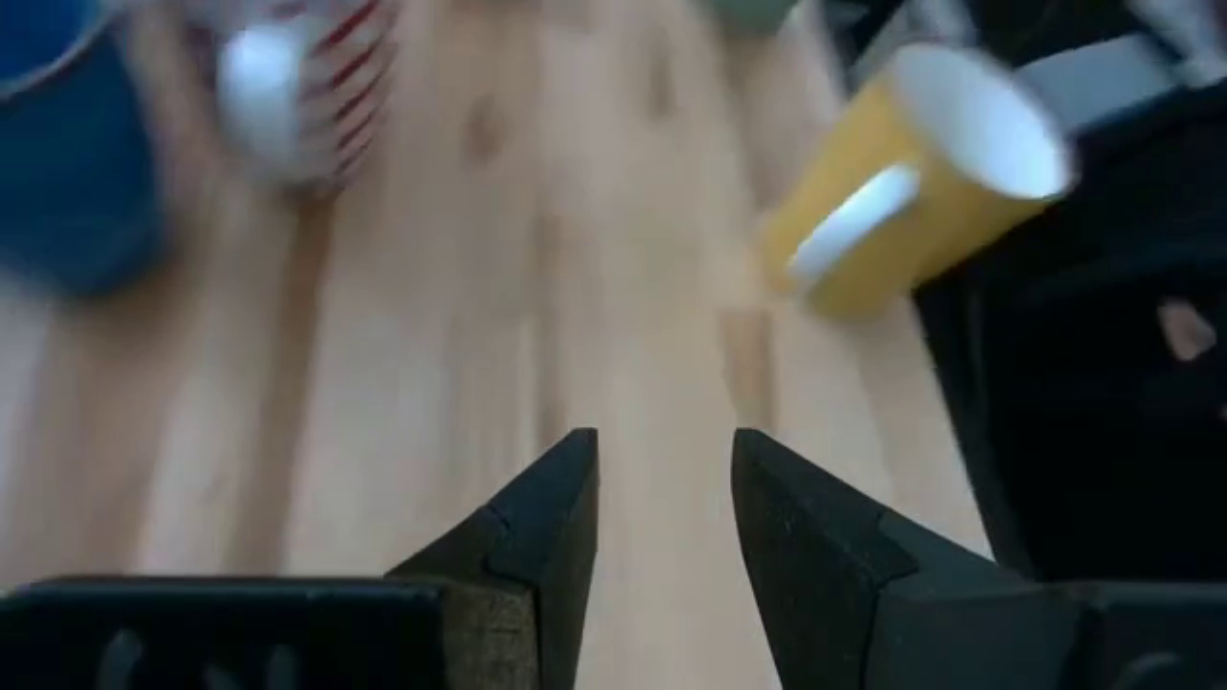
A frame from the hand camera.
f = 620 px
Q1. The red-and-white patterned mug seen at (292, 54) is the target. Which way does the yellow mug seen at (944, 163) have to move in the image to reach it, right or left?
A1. left

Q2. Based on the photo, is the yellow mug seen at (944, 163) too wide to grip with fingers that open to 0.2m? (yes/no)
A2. no

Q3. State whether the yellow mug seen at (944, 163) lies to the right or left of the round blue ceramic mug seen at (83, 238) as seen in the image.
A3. right

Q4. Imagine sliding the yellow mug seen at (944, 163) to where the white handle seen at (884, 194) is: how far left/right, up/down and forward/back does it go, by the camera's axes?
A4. left 0.021m, then down 0.010m, then forward 0.005m

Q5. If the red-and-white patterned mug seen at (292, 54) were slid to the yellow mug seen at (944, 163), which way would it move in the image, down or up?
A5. down

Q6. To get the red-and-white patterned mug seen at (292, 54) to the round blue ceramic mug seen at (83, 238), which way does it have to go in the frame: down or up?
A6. down

